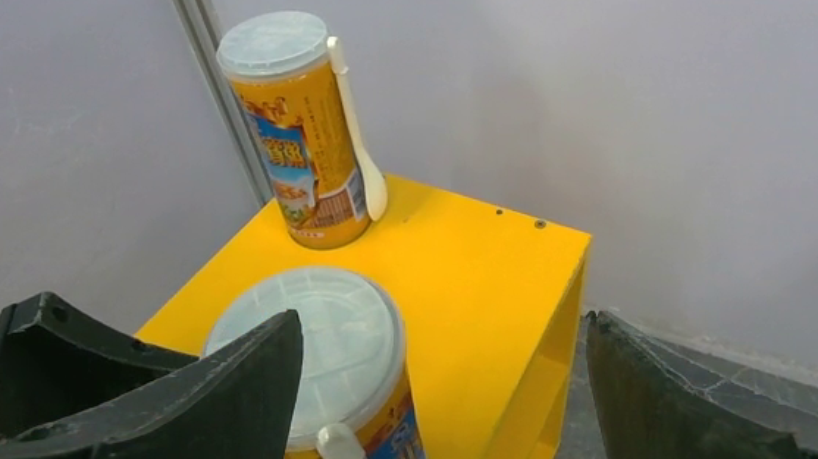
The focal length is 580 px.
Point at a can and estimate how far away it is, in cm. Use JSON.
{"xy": [270, 56], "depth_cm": 30.8}
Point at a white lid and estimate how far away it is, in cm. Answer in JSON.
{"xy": [353, 329], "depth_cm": 17.8}
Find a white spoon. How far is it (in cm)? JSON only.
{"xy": [376, 188], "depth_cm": 38.8}
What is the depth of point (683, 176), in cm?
57.1
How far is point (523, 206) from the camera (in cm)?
69.5
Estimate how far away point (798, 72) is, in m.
0.46
